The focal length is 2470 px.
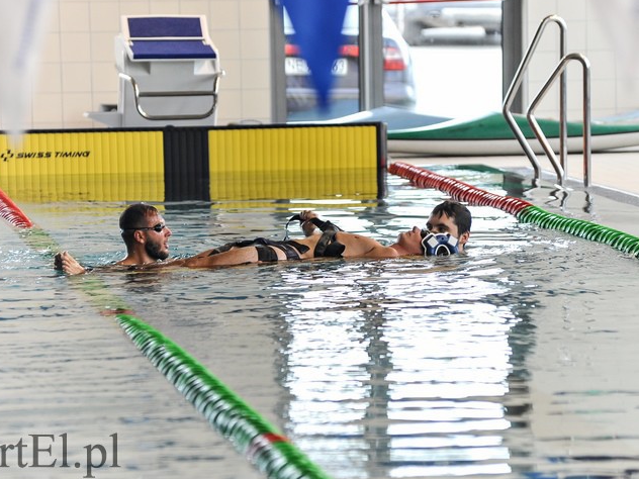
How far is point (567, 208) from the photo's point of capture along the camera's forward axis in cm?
1515

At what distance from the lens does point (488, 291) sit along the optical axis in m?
9.41

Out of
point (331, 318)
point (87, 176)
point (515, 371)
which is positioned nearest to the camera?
point (515, 371)

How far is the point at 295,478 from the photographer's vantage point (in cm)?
477

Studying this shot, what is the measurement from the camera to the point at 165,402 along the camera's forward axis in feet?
20.3

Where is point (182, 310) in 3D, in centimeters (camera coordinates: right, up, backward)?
(-49, -26, -889)

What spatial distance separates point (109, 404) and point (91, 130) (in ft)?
49.9

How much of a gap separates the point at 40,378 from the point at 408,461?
184 cm

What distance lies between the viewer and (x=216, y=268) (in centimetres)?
1067

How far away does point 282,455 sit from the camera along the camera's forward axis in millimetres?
5043

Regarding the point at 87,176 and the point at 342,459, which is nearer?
the point at 342,459

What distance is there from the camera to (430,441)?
544 centimetres

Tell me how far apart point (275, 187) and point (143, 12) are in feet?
31.9

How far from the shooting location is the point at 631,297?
9153 mm

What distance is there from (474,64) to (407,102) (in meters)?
1.17

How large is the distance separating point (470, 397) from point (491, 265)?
15.0 feet

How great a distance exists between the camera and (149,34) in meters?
21.8

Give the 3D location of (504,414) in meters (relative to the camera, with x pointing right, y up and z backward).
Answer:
(0.44, -0.42, -5.85)

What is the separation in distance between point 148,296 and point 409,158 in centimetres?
1614

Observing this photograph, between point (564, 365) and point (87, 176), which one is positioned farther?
point (87, 176)

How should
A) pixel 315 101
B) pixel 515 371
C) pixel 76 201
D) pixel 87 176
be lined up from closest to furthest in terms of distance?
1. pixel 315 101
2. pixel 515 371
3. pixel 76 201
4. pixel 87 176

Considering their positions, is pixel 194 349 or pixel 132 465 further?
pixel 194 349

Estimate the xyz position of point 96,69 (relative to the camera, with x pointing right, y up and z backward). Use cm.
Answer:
(-248, 190, -2756)
